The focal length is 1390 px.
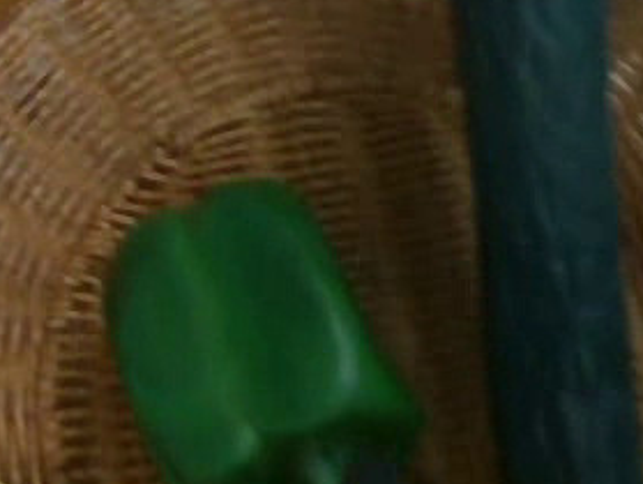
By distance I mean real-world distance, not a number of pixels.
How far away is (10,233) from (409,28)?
0.422 ft

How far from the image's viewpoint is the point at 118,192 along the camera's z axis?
16.68 inches

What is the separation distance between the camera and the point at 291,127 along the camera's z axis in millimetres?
425

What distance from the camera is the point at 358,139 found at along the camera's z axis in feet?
1.39

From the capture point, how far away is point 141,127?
0.42 metres

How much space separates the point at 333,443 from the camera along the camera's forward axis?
1.103 ft

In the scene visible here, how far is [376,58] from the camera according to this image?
0.42 metres

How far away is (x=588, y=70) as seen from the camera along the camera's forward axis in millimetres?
327

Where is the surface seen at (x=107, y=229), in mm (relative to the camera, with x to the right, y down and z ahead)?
(-63, -4, 424)

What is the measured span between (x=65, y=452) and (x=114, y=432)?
0.01 meters

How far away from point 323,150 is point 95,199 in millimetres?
68

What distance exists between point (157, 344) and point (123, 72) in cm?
10.3

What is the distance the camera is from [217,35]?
1.376ft

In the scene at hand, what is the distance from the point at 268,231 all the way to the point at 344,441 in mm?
56

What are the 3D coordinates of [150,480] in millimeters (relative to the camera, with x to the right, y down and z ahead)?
(-48, 68, 403)

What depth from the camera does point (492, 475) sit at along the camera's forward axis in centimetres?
37.7

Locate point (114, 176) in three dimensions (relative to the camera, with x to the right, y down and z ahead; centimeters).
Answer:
(-6.1, -2.0, 42.3)
